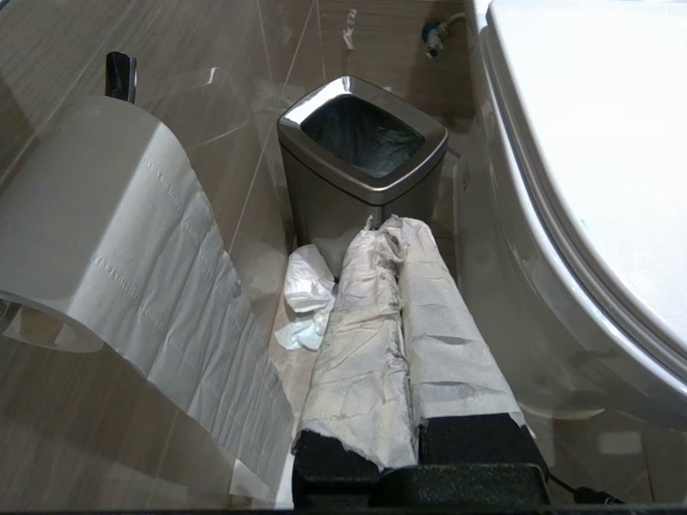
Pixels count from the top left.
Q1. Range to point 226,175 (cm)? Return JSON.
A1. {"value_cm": 54.1}

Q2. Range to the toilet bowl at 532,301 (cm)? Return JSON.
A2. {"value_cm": 46.3}

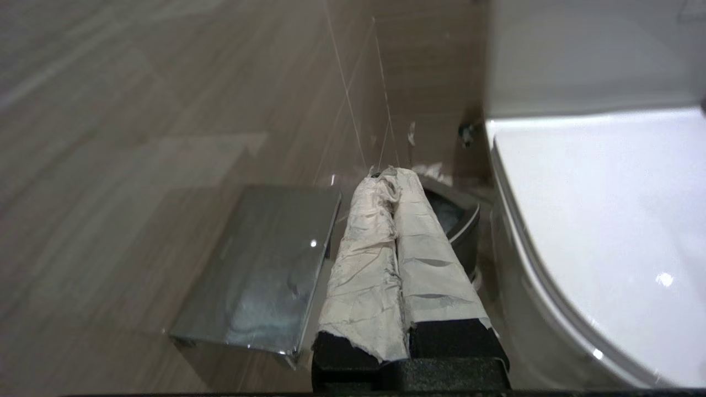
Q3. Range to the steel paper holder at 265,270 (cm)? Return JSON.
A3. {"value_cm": 29.5}

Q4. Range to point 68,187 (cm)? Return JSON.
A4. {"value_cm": 19.4}

